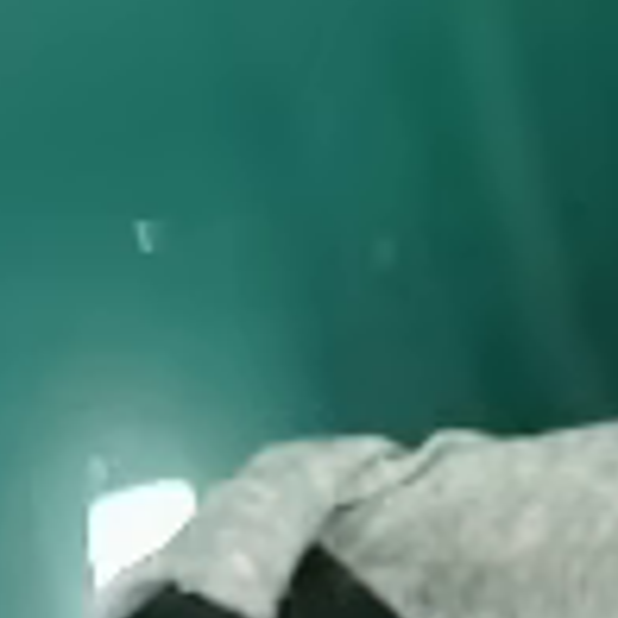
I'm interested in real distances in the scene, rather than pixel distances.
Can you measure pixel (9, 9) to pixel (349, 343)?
Approximately 169 millimeters.

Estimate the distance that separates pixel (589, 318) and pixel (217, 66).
Approximately 150 millimeters.

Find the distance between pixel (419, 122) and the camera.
Approximately 500 millimeters.

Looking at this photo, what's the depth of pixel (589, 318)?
Approximately 472 millimeters.

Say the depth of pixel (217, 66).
Approximately 511 millimeters.

